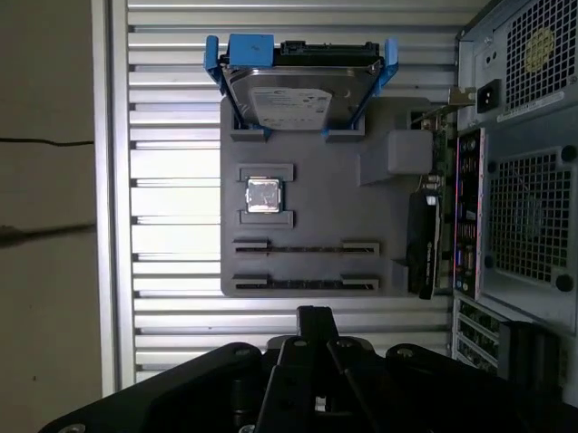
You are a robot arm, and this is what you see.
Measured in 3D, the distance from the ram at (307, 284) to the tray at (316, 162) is 12.6 centimetres.
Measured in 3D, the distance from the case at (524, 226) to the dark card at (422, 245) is 7.6 centimetres.
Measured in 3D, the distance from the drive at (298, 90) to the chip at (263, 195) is 13.0 centimetres.
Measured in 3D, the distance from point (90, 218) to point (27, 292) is 32.8 centimetres.
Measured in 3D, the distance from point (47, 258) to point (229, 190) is 110.2 centimetres.
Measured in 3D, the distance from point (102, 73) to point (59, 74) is 100.9 centimetres.
